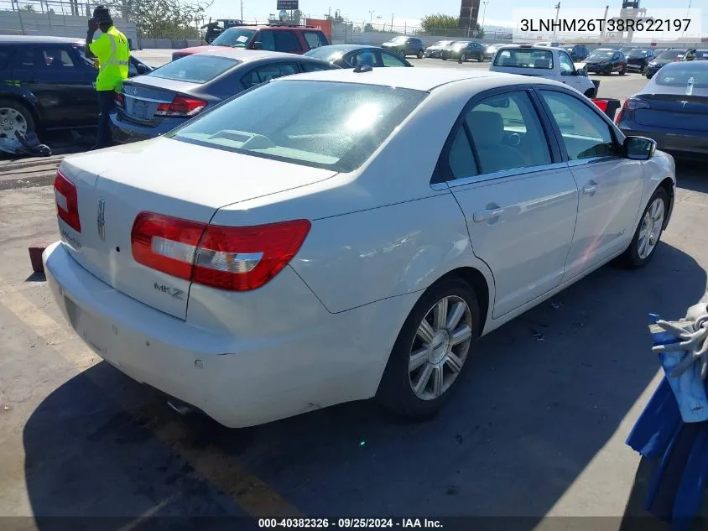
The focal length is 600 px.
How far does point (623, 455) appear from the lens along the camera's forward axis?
2.90 m

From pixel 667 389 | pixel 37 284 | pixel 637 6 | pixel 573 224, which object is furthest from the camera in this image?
pixel 637 6

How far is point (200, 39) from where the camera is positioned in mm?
45633

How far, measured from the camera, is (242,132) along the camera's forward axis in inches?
125

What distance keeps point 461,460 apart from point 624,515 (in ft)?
2.32

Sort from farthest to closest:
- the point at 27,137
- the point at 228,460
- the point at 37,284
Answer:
the point at 27,137 → the point at 37,284 → the point at 228,460

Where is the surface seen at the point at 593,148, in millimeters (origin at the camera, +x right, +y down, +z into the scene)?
(1652, -810, 4155)

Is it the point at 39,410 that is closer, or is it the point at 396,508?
the point at 396,508

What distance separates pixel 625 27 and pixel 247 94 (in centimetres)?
5353

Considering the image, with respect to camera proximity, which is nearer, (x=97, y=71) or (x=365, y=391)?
(x=365, y=391)

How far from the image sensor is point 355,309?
2.43 metres

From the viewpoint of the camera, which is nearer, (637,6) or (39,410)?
(39,410)

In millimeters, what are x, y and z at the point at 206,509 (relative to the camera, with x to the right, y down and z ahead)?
(-604, 1002, 2473)

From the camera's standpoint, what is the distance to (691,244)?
235 inches

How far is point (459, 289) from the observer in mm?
2988

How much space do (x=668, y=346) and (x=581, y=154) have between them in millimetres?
2092

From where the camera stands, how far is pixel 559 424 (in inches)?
122

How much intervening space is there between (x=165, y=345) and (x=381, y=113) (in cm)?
149

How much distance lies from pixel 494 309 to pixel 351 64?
9.26 meters

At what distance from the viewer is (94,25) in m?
10.2

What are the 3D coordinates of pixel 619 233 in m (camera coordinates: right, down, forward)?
(2.00, -0.24, 4.55)

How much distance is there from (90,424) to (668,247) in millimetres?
5366

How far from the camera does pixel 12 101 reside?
848 centimetres
